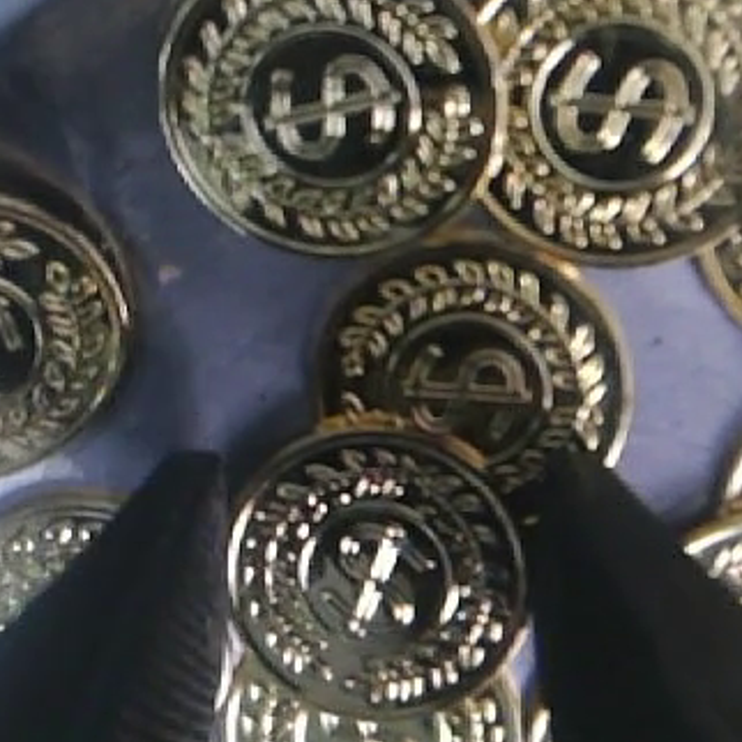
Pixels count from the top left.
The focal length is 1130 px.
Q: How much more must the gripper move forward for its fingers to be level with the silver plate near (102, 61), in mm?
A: 9 mm
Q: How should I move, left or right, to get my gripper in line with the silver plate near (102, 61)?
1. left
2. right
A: 1
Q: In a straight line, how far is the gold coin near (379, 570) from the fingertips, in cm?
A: 0.7 cm
